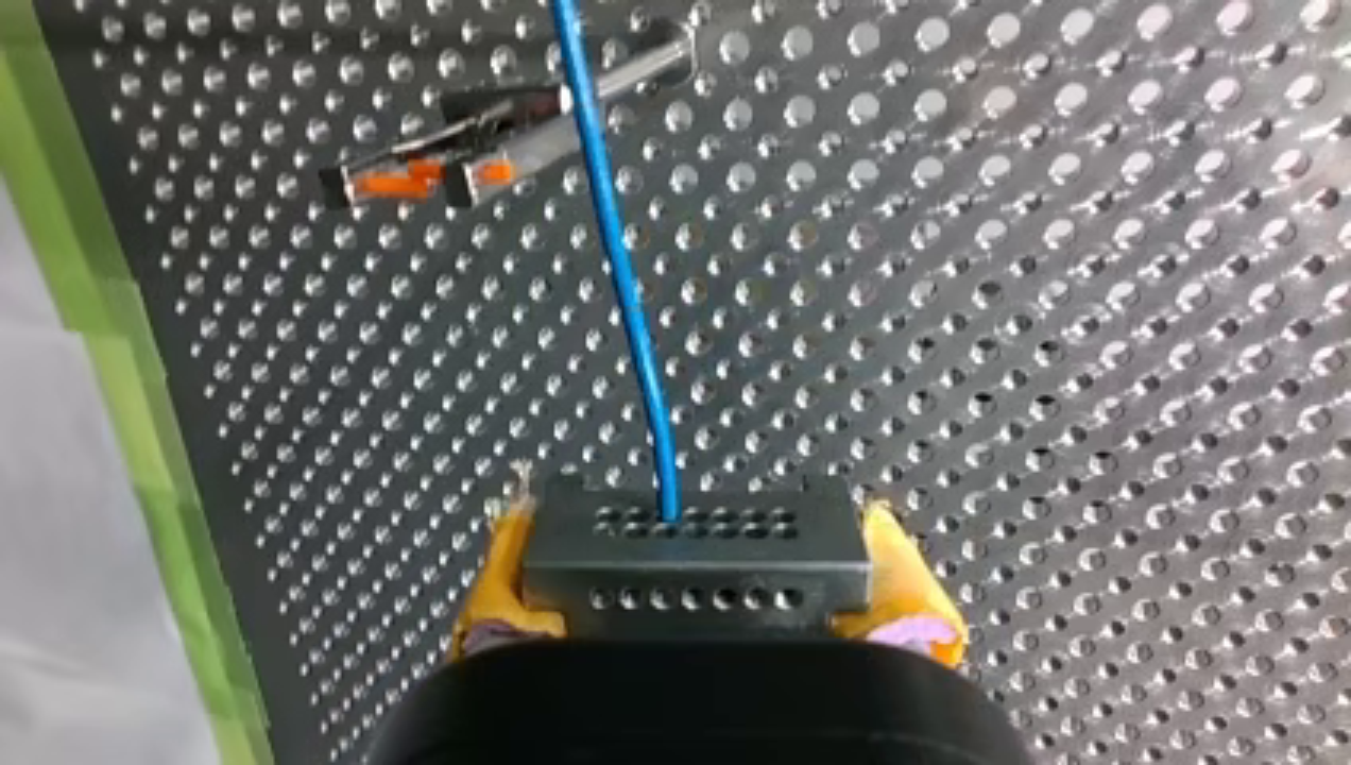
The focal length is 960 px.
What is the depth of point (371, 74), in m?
0.34
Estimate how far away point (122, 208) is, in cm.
40.1
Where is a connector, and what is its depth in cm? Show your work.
Pixel: (696, 546)
Edge pixels: (524, 556), (868, 561)
Size in pixels = sqrt((868 - 524)**2 + (561 - 556)**2) = 344 px
Real size ~ 4.0 cm
Distance = focal length * real size / size in pixels = 960 * 4.0 / 344 = 11.2 cm
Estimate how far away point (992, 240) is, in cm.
30.6
